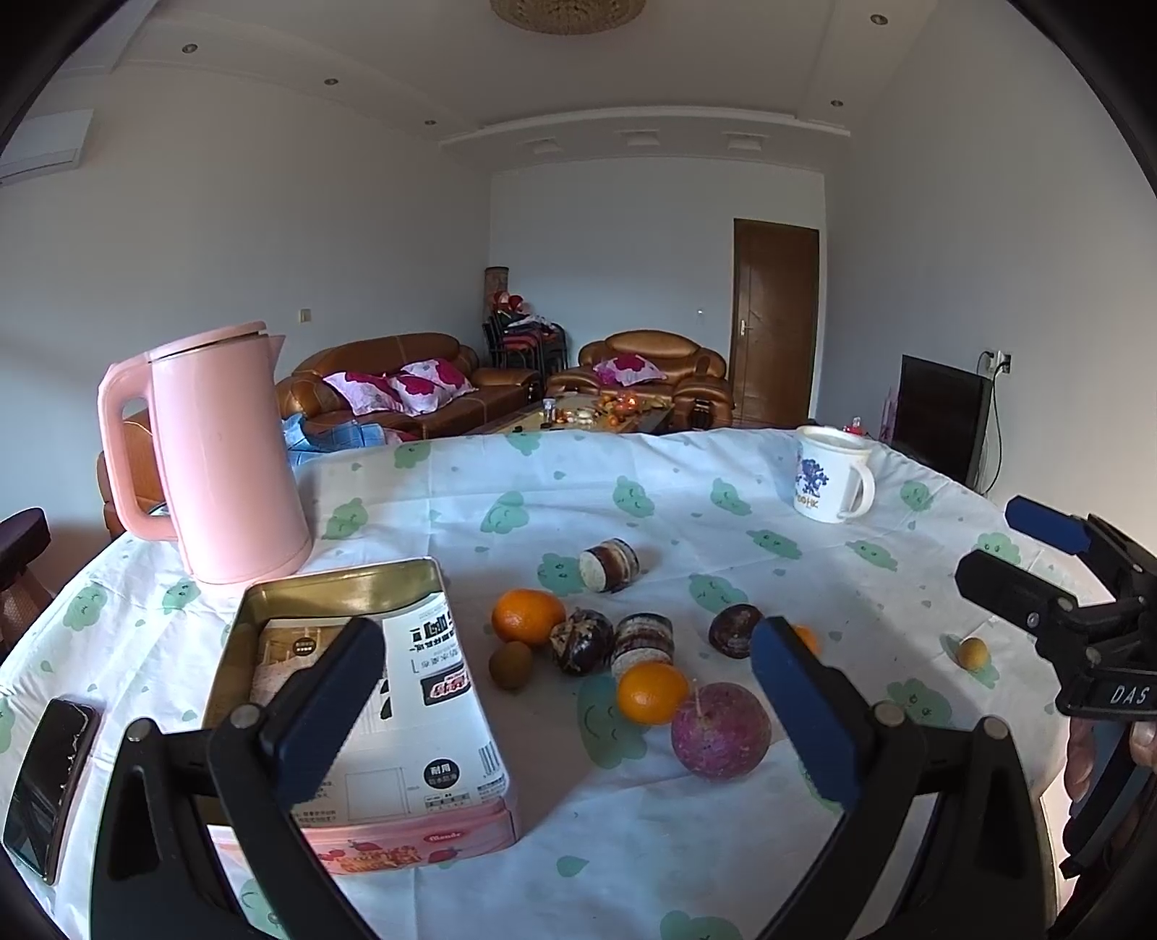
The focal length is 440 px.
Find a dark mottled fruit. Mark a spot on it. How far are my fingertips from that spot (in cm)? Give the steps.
Where the fingertips would meet: pixel (565, 610), depth ≈ 13.1 cm
Dark mottled fruit: pixel (580, 639), depth ≈ 24.6 cm
Forward = object depth − fingertip depth = 24.6 − 13.1 = 11.5 cm
Right of the fingertips ≈ 0.8 cm
Down from the fingertips ≈ 4.9 cm
Total distance = √(forward² + right² + down²) = √(11.5² + 0.8² + 4.9²) = 12.5 cm
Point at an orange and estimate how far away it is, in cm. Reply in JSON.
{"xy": [651, 692], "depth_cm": 21.5}
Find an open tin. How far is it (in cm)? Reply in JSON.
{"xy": [339, 592], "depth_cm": 28.7}
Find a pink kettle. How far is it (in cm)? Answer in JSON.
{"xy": [216, 455], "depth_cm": 27.8}
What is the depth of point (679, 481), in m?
0.522
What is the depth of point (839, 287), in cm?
311.0
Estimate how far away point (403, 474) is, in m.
0.474
